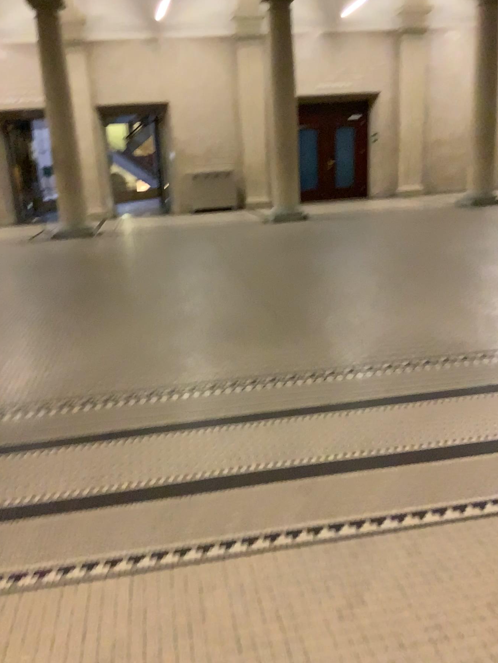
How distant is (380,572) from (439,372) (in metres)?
1.84

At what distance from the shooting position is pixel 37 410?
11.0 feet

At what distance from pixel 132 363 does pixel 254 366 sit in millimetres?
833

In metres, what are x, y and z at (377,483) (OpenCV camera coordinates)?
(0.52, 0.61, 2.41)

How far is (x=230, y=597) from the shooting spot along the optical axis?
1.85m

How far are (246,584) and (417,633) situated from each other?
520 millimetres

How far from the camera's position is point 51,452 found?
9.49 ft

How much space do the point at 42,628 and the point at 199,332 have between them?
2995 mm

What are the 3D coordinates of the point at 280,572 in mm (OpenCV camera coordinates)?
(101, 782, 1942)

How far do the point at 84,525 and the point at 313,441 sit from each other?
1128 mm

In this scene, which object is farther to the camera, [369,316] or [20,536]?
[369,316]

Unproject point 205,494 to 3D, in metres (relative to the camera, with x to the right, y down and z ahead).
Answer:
(-0.18, 0.67, 2.46)

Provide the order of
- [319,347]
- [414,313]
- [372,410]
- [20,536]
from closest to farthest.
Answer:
[20,536]
[372,410]
[319,347]
[414,313]

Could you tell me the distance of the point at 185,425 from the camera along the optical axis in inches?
123

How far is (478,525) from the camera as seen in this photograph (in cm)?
214

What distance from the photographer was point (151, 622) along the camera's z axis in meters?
1.81

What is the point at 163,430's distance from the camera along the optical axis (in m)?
3.07

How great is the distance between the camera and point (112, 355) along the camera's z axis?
4.16 m

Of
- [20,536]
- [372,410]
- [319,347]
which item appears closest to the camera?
[20,536]

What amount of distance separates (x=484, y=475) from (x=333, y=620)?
0.94 metres

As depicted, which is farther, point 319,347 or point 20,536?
point 319,347

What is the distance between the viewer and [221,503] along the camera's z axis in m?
2.38
